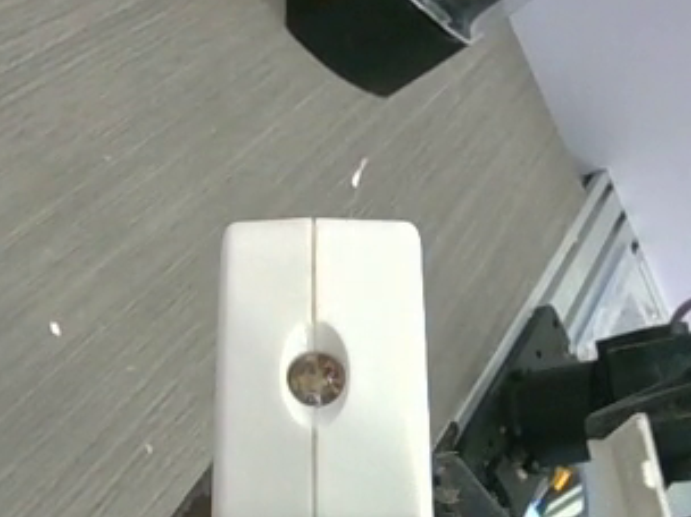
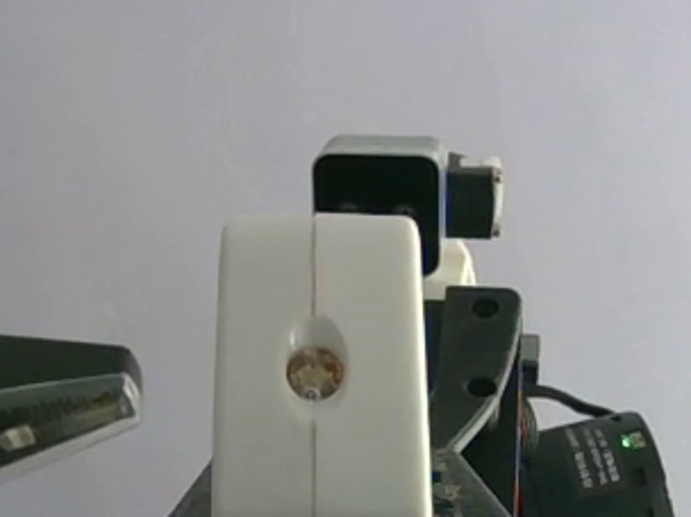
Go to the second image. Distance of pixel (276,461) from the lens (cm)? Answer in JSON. {"answer_cm": 8.8}
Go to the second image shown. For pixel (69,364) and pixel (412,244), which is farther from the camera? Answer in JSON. {"answer": "pixel (69,364)"}
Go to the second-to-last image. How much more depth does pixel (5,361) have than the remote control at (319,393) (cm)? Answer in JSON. {"answer_cm": 26.4}
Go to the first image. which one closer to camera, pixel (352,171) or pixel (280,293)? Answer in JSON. {"answer": "pixel (280,293)"}
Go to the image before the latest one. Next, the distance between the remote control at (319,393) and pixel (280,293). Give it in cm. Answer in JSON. {"answer_cm": 1.0}
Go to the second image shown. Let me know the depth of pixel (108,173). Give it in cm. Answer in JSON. {"answer_cm": 87.5}
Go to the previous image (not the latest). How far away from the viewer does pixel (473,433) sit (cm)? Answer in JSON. {"answer_cm": 58.1}
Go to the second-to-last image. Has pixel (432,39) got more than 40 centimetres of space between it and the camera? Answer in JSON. {"answer": true}
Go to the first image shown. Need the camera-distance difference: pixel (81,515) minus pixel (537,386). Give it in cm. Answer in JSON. {"answer_cm": -24.6}
